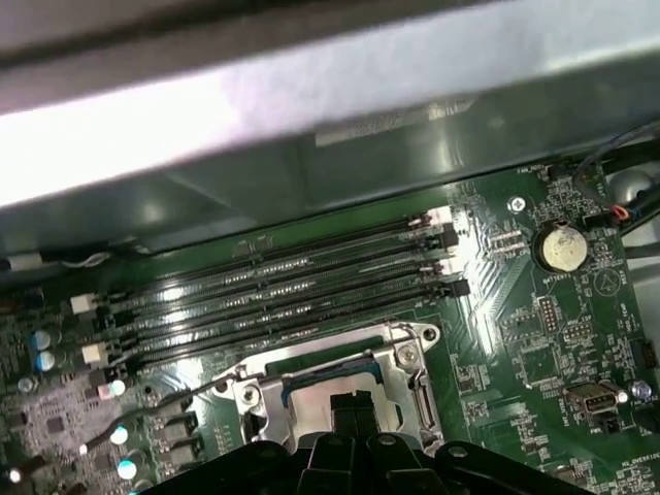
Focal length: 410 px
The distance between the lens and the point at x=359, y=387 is 0.171 metres.
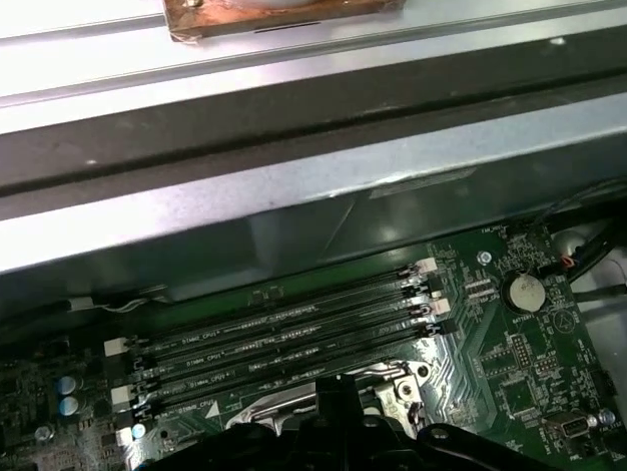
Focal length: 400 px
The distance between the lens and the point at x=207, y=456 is 0.097 metres.
